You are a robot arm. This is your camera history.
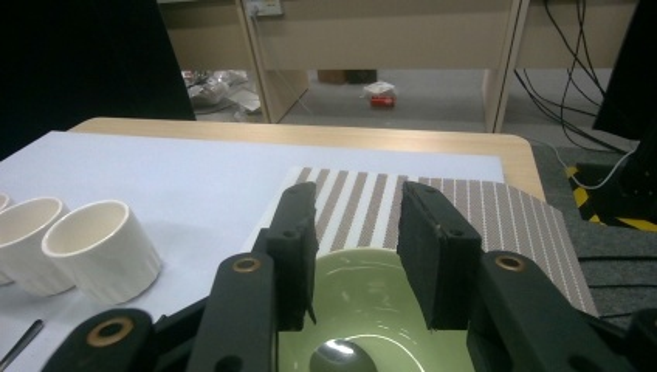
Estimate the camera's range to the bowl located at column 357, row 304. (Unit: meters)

0.22 m.

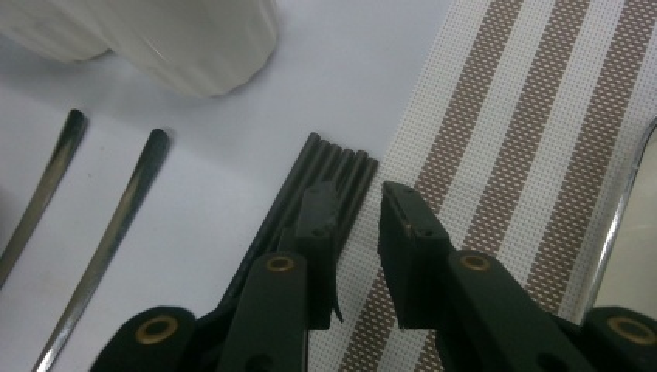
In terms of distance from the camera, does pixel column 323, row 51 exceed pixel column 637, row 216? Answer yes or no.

Yes.

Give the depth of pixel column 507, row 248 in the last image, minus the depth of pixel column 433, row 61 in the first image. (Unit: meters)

-1.39 m.

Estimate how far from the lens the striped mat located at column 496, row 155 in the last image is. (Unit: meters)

0.12 m.

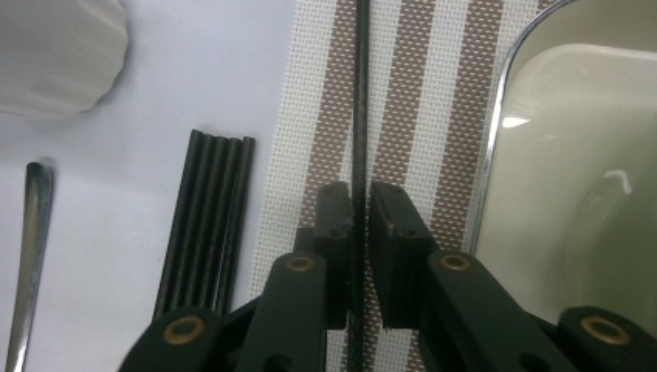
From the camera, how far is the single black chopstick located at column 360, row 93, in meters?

0.12 m.

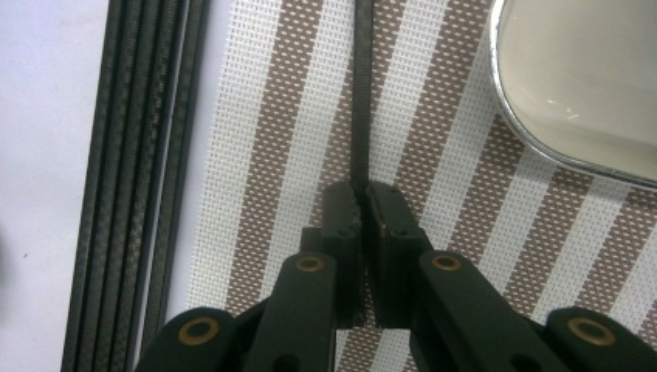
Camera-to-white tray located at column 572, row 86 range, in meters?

0.09 m.

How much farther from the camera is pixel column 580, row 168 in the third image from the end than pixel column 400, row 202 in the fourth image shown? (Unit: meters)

0.03 m.

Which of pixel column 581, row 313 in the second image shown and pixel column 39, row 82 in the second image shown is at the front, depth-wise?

Pixel column 581, row 313 in the second image shown.

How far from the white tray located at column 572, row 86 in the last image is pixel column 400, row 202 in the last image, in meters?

0.06 m.

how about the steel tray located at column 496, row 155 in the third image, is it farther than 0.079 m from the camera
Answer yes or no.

Yes.

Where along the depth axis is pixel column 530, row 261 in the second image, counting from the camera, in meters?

0.11 m.

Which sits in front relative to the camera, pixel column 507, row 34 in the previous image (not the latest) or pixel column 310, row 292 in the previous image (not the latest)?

Pixel column 310, row 292 in the previous image (not the latest).

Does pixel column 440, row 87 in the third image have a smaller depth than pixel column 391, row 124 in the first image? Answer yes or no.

Yes.

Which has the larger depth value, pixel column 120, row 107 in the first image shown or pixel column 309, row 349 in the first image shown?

Pixel column 120, row 107 in the first image shown.

